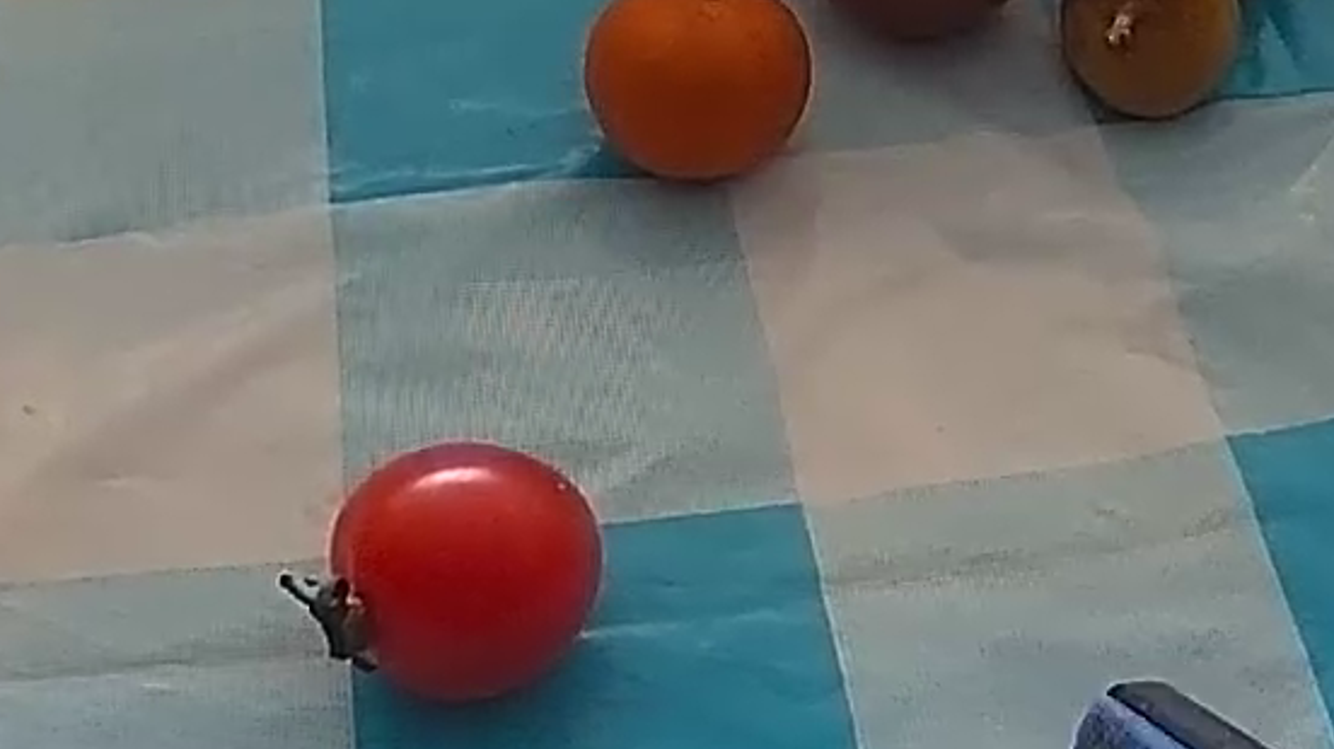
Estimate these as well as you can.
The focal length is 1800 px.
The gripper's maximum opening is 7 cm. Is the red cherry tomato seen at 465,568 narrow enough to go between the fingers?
Yes
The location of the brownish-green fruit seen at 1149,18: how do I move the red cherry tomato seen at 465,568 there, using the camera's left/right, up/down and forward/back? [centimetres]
9.4 cm to the right; 6.6 cm up; 5.2 cm forward
